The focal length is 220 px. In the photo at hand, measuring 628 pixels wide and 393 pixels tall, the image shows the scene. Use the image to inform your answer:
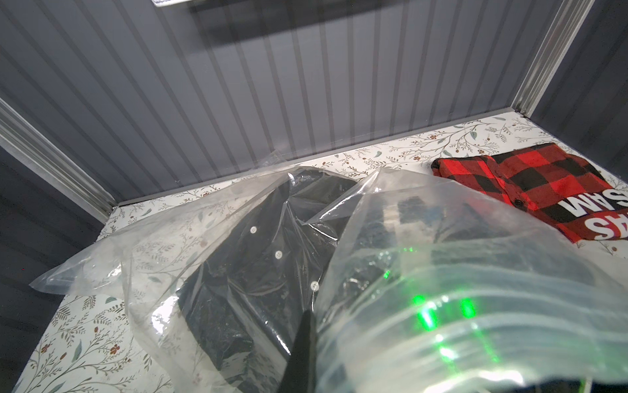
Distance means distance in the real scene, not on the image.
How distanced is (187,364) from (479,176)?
1.875ft

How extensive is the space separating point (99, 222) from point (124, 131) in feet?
0.82

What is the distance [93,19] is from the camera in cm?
36.6

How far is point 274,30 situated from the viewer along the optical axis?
1.370 ft

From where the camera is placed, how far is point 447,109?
60.3 centimetres

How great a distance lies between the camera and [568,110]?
53.7 centimetres

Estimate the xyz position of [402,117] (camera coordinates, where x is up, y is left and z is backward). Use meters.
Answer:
(0.198, -0.237, -0.594)

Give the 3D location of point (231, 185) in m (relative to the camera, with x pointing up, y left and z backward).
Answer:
(0.025, 0.203, -0.552)

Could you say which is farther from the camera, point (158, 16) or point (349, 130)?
point (349, 130)

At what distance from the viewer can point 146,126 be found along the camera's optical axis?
19.38 inches

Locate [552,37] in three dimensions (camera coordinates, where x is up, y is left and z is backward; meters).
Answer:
(0.343, -0.549, -0.511)

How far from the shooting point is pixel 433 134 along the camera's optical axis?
0.58m

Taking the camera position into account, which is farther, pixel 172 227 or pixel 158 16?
pixel 172 227

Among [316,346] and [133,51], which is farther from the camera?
[133,51]

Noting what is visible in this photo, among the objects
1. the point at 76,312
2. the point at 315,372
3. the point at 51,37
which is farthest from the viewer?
the point at 76,312

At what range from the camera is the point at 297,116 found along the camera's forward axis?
1.766 feet

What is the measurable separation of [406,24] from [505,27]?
23.8cm

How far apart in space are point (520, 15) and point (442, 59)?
0.550 feet

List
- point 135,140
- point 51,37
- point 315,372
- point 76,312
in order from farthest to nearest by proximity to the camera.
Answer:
point 135,140
point 76,312
point 51,37
point 315,372

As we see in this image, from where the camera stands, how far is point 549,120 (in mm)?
581

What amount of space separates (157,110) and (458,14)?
655 mm

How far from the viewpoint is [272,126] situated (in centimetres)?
54.4

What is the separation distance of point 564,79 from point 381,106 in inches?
17.11
